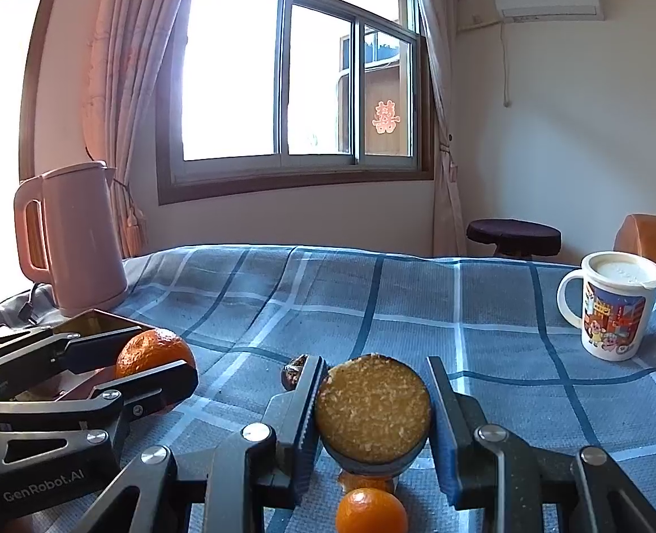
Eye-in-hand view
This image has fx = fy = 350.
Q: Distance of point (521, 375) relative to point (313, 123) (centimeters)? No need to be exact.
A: About 171 centimeters apart.
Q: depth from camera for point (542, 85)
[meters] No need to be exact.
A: Its depth is about 1.83 meters.
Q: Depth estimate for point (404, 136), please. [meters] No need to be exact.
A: Around 2.26 meters.
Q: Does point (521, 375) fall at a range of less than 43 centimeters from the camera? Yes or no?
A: yes
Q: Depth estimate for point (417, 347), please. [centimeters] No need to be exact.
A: The camera is 34 centimeters from point (417, 347).
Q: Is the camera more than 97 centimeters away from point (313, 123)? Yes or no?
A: yes
